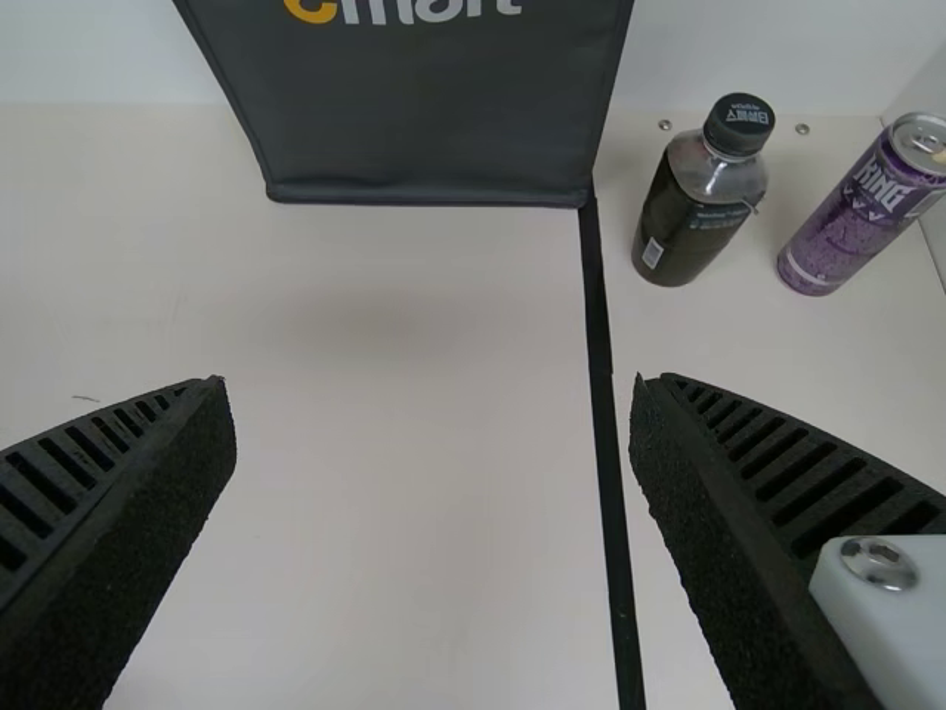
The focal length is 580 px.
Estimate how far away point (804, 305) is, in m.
0.50
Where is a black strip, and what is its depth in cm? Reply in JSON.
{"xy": [628, 669], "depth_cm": 38.4}
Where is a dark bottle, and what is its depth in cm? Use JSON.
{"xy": [711, 178], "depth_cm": 39.2}
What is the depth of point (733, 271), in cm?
51.7
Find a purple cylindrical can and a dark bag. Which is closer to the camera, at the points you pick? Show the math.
Purple cylindrical can: pixel (895, 184), depth ≈ 38.1 cm
Dark bag: pixel (445, 102), depth ≈ 44.6 cm
Depths: 38.1 < 44.6
Closer: purple cylindrical can
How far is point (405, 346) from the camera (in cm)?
48.4
